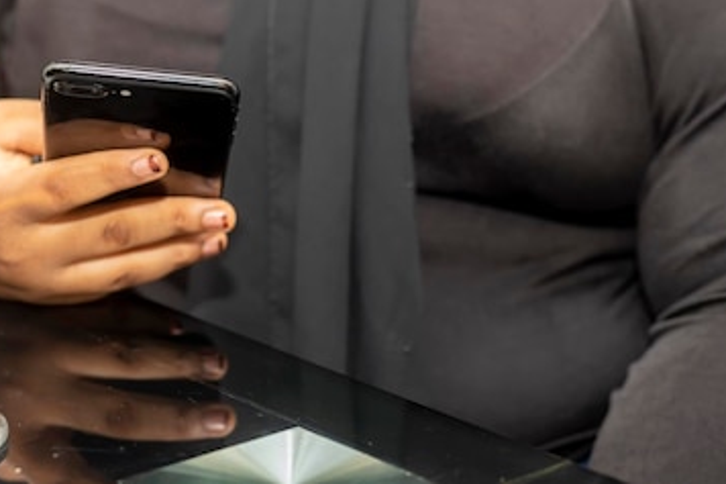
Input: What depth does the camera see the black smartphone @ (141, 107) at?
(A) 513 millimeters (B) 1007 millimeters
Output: B
